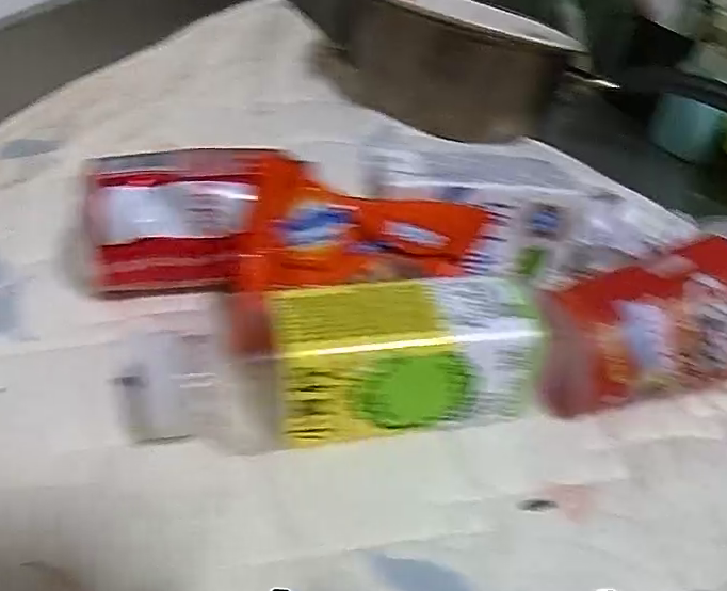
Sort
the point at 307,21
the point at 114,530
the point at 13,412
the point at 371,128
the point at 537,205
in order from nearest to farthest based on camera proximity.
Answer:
the point at 114,530, the point at 13,412, the point at 537,205, the point at 371,128, the point at 307,21

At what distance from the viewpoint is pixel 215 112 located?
1.573 ft

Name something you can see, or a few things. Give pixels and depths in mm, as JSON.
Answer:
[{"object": "red wrapper", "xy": [165, 220], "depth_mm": 285}, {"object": "metal pot", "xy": [448, 61], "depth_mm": 461}, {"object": "red snack bag", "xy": [662, 332], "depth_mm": 258}, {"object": "white patterned cloth", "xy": [329, 520], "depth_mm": 232}, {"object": "orange packet", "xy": [361, 242], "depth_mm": 279}]

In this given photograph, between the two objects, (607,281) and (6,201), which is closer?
(607,281)

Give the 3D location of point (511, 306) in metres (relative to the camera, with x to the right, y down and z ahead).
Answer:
(0.058, 0.004, 0.254)

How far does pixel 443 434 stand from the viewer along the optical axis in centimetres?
27.1

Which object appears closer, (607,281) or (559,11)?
(607,281)

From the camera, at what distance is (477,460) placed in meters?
0.262

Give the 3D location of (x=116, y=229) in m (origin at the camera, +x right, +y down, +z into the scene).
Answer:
(-0.109, -0.033, 0.278)

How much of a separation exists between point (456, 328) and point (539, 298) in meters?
0.046

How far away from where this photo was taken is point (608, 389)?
0.856ft

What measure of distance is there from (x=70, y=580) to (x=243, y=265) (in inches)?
5.63

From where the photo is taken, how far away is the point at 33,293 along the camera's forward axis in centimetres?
30.9

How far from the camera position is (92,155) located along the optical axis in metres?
0.402

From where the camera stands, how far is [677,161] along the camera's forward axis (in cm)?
59.2

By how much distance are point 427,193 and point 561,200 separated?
0.230 feet

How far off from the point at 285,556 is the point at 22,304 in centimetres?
19.0

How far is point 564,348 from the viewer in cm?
25.6
